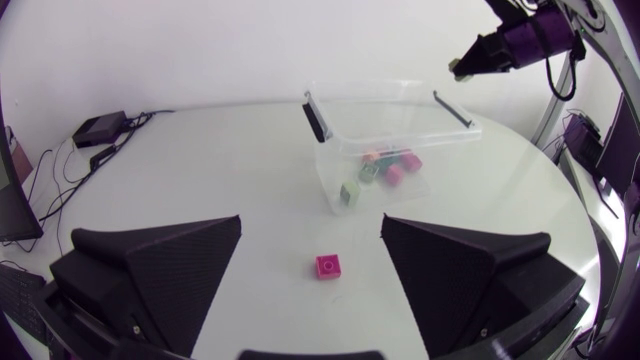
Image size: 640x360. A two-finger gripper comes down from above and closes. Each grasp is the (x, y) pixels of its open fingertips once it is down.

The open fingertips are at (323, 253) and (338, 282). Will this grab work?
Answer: Yes

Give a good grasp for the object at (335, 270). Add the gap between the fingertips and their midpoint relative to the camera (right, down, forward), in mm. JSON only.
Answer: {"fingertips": [[309, 270], [345, 267]], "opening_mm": 54, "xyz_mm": [25, 157, 309]}

